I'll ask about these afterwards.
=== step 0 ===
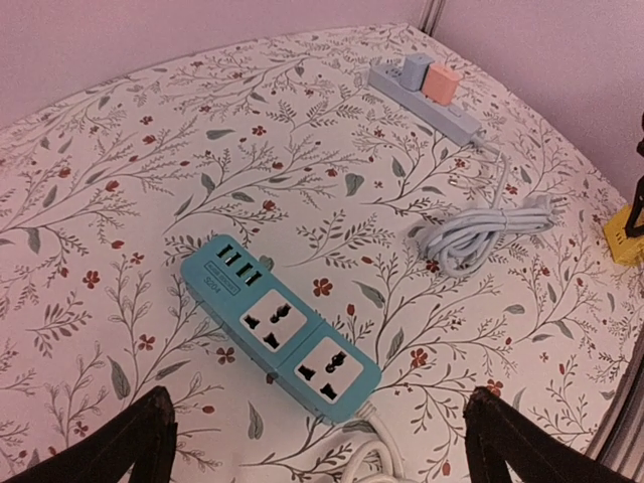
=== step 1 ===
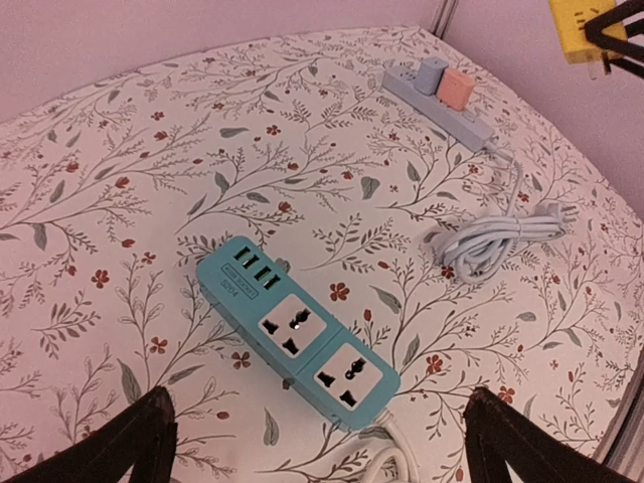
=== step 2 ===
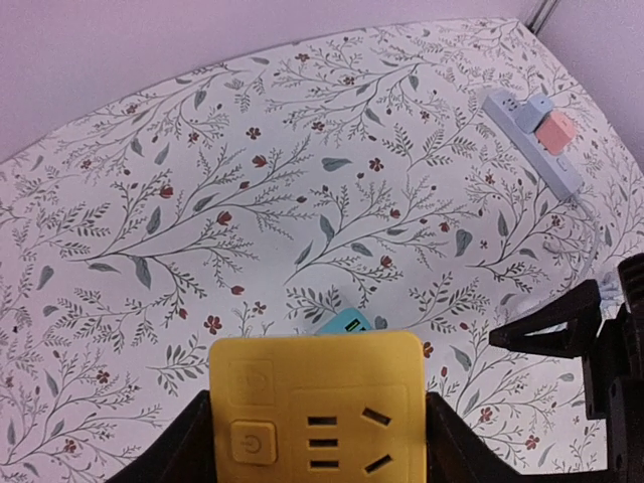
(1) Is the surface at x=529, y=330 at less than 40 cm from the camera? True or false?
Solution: true
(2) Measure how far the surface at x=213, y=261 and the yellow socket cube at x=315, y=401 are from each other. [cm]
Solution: distance from the surface at x=213, y=261 to the yellow socket cube at x=315, y=401 is roughly 26 cm
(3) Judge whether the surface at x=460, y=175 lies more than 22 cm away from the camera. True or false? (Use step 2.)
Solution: true
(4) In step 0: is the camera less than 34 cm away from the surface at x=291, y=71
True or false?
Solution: false
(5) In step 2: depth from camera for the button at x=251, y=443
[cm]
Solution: The depth of the button at x=251, y=443 is 8 cm.
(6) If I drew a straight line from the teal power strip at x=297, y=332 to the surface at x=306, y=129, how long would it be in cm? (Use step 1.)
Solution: The distance separating the teal power strip at x=297, y=332 and the surface at x=306, y=129 is roughly 24 cm.
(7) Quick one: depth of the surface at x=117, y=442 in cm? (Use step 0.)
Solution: The camera is separated from the surface at x=117, y=442 by 6 cm.
